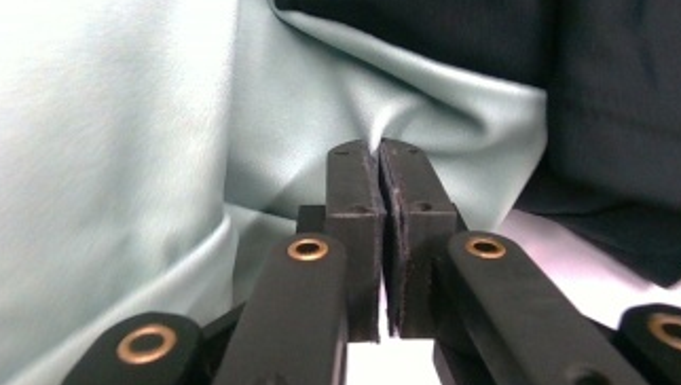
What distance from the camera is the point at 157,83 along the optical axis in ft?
0.42

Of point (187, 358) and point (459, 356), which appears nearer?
point (187, 358)

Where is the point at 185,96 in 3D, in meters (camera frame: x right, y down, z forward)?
(-0.043, -0.027, 0.129)

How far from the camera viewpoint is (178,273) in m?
0.11

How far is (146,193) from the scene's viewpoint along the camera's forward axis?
0.400 feet

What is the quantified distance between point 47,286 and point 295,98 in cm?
8.4

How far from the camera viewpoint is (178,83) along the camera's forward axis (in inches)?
5.11

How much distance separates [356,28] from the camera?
0.14 meters

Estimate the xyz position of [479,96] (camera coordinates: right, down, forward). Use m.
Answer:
(0.039, -0.027, 0.129)

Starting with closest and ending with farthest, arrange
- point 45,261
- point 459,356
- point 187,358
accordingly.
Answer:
point 187,358, point 459,356, point 45,261

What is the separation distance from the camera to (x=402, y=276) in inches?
3.51

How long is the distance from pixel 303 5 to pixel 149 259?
0.09m

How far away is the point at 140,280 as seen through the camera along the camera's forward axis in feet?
0.39

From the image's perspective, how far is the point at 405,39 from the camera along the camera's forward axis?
0.435 ft

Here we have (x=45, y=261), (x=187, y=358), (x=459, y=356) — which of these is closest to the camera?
(x=187, y=358)

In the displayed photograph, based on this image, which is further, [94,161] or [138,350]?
[94,161]

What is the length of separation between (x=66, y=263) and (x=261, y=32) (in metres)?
0.09

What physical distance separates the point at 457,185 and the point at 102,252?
0.10 meters

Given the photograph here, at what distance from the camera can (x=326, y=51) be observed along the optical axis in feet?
0.49

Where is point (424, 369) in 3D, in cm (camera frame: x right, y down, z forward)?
(2.3, 4.8, 12.3)

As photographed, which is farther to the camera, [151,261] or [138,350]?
[151,261]

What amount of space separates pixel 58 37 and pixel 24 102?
0.02 metres

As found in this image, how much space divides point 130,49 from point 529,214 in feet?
0.44
